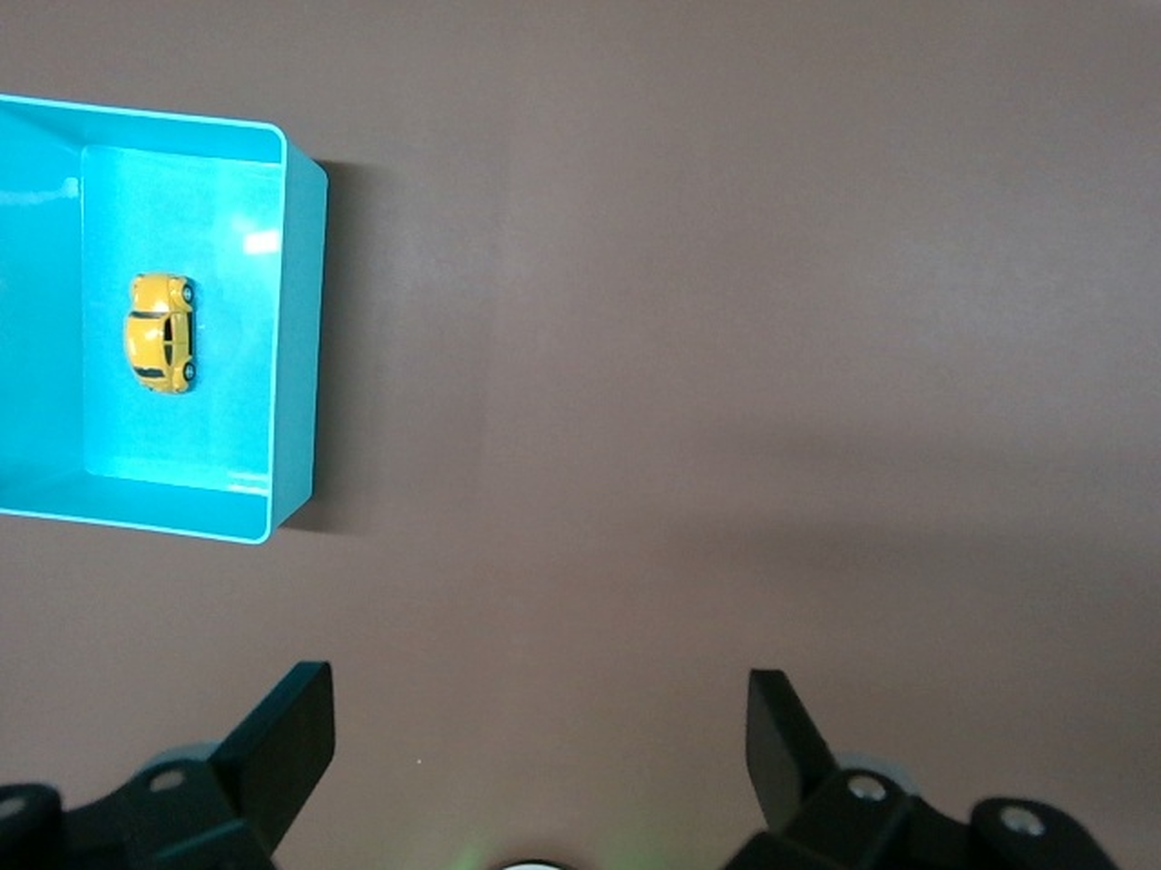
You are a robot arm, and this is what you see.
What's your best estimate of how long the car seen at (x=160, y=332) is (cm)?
About 10.4 cm.
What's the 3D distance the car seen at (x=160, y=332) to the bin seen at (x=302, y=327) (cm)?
Roughly 13.6 cm.
